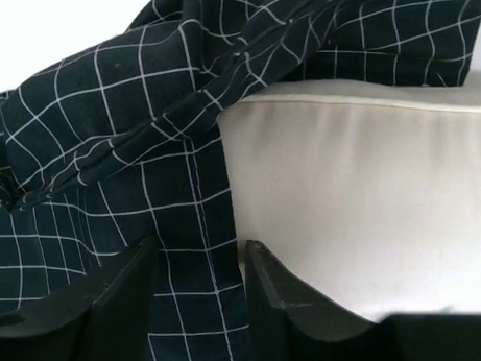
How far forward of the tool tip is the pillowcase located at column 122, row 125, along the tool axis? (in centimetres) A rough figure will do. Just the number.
4

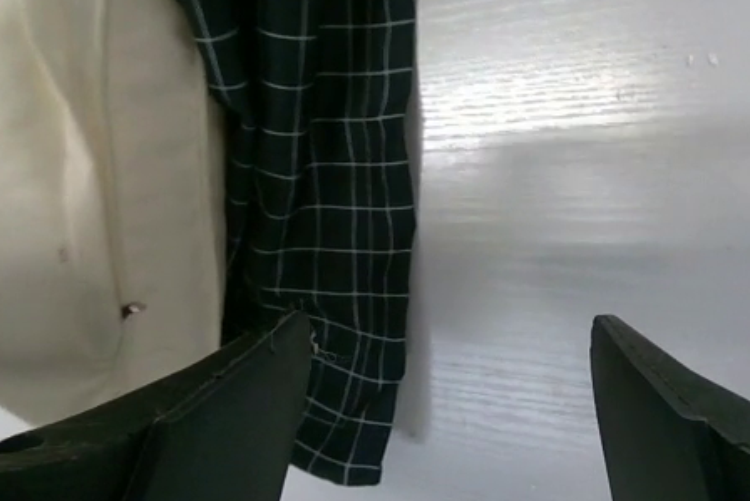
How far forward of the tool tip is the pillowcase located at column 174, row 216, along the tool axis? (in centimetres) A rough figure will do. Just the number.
7

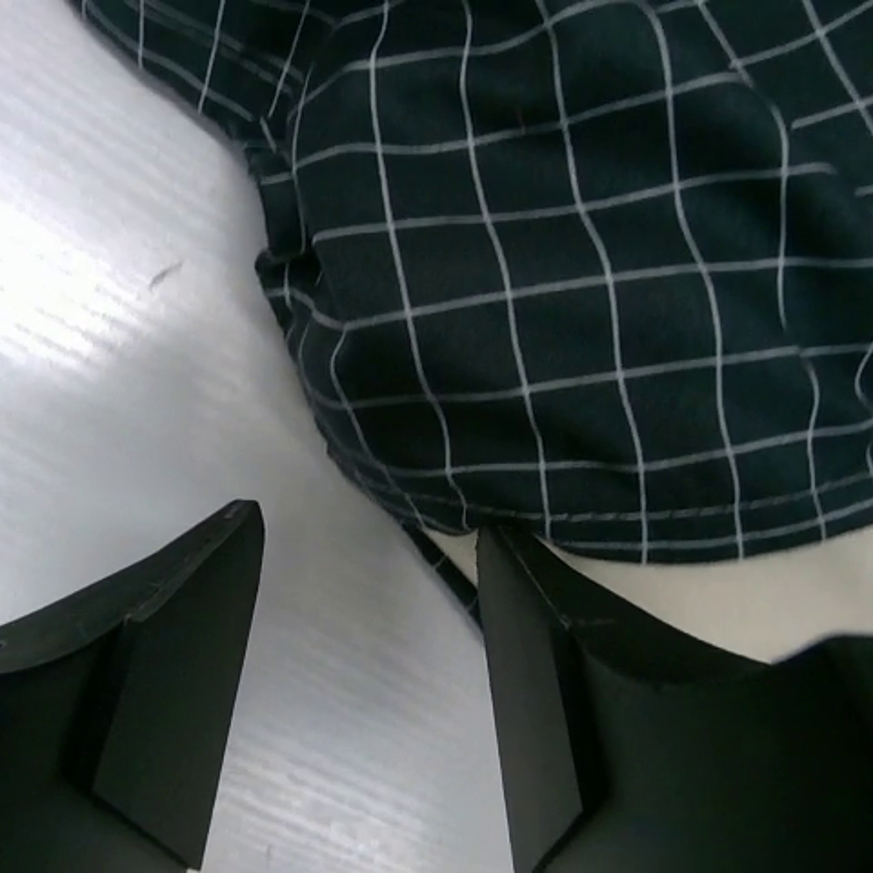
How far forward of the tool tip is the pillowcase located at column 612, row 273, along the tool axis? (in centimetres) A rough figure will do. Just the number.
3

